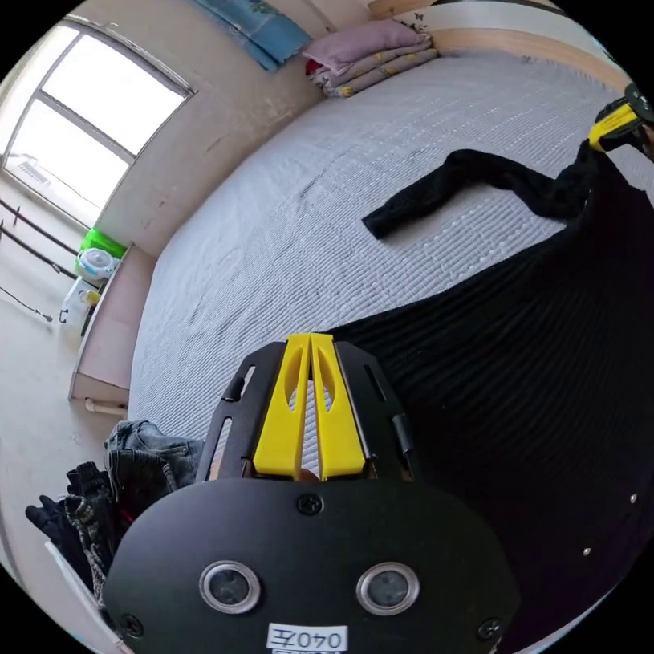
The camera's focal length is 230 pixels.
Operator: Work out whether the spot at pixel column 197, row 287 or the grey bed at column 375, row 175 is the more distant one.
Robot: the spot at pixel column 197, row 287
Operator: How much farther from the camera is the spot at pixel column 150, row 378 than the spot at pixel column 426, row 248?
Robot: around 0.319 m
Operator: The grey bed at column 375, row 175 is how far from the spot at pixel column 209, row 175?
Robot: around 1.367 m
Operator: is the spot at pixel column 209, row 175 nearer to camera compared to the spot at pixel column 112, row 353
(Y/N)
Robot: N
Operator: Please report the distance between the lens and the spot at pixel column 386, row 305.
Robot: around 0.276 m
